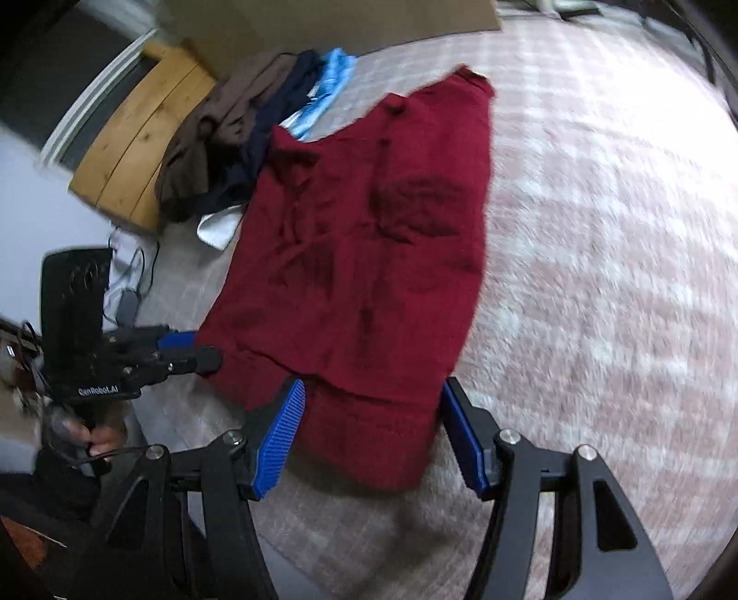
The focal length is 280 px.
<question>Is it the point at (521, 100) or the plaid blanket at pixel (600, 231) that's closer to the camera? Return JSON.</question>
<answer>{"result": "plaid blanket at pixel (600, 231)"}</answer>
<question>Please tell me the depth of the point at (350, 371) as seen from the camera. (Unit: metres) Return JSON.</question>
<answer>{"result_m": 0.127}</answer>
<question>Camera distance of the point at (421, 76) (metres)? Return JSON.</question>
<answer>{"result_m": 0.188}</answer>
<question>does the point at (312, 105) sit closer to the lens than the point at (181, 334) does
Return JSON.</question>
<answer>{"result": false}</answer>
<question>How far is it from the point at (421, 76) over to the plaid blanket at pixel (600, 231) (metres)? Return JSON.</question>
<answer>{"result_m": 0.205}</answer>
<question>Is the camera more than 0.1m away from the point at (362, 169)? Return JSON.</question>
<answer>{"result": true}</answer>
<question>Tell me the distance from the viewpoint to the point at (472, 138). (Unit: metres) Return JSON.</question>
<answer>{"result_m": 0.138}</answer>
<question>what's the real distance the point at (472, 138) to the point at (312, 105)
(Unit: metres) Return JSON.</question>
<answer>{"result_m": 0.219}</answer>
